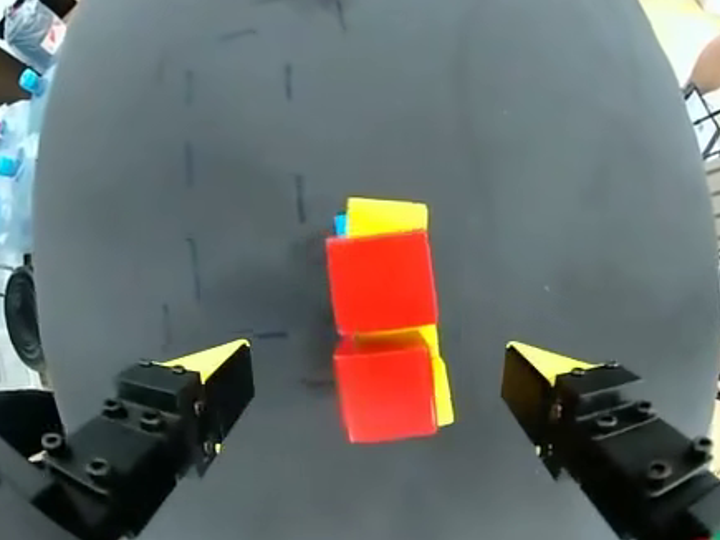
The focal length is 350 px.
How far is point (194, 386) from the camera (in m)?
0.070
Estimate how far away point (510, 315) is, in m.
0.216
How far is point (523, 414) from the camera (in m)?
0.083
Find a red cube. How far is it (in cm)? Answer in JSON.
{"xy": [383, 290], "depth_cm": 10.3}
